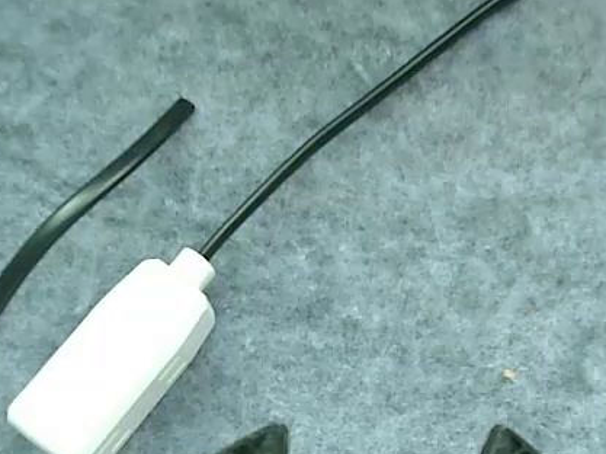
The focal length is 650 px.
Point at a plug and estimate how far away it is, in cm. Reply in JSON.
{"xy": [127, 354], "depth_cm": 14.7}
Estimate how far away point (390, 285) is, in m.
0.18
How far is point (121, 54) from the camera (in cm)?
18.1
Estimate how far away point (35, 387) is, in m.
0.14
